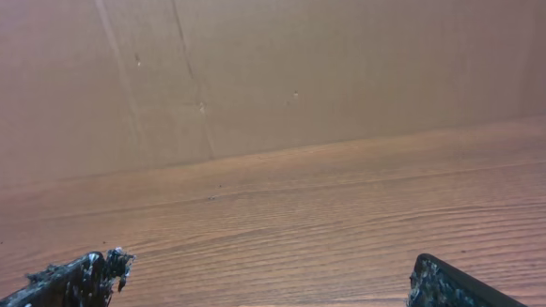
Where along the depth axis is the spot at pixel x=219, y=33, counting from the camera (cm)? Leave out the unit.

55.8

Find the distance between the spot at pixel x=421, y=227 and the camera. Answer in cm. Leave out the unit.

36.8

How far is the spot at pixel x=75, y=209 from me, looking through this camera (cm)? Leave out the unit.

55.3

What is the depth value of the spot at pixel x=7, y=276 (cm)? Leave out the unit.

40.7

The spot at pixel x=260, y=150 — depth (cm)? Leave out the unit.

65.1

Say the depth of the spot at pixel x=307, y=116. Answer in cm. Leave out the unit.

61.7

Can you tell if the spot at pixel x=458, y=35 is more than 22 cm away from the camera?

Yes.

